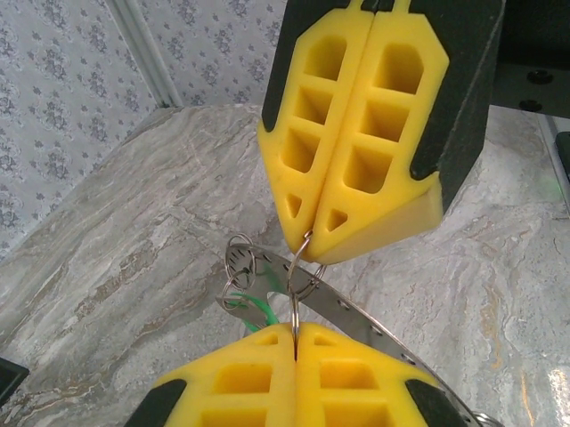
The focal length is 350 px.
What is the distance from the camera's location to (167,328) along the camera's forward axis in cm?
35.9

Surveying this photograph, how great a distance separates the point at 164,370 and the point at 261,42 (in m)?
0.613

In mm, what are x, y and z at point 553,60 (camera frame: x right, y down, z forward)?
(75, -43, 98)

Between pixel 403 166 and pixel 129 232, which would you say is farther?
pixel 129 232

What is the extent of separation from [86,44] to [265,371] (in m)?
0.775

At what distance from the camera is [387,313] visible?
0.321 m

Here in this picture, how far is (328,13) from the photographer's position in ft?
0.281

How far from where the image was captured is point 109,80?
702 mm

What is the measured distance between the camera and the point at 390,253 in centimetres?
36.9

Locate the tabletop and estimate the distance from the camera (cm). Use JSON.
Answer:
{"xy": [134, 231], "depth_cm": 48.3}

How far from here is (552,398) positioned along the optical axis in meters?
0.249

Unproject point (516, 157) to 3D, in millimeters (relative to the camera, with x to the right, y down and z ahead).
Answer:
(283, -71, 432)

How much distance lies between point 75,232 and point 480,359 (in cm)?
53.3

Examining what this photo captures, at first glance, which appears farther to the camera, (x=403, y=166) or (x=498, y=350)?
(x=498, y=350)

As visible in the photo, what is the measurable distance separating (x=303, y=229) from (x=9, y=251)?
614 millimetres

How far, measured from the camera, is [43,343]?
37.9cm

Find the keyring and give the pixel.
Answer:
[295,318]

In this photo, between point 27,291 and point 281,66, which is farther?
point 27,291

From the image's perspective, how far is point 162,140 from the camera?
2.173 feet
